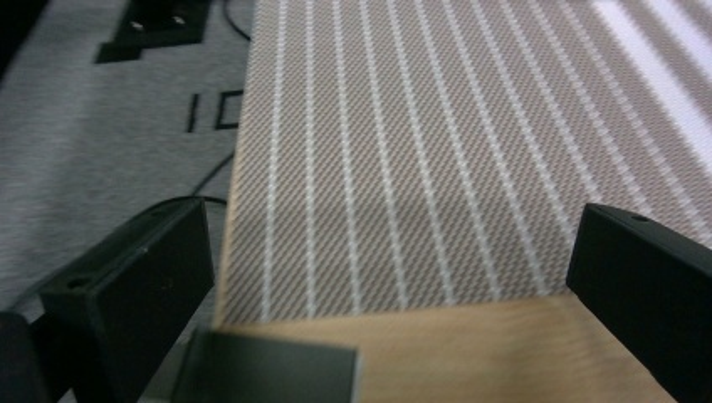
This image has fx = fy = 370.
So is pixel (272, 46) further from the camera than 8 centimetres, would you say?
yep

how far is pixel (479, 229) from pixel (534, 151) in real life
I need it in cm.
3.7

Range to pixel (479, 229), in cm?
11.0

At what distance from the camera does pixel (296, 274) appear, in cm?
10.7

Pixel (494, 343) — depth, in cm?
9.4

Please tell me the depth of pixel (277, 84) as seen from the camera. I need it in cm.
14.7

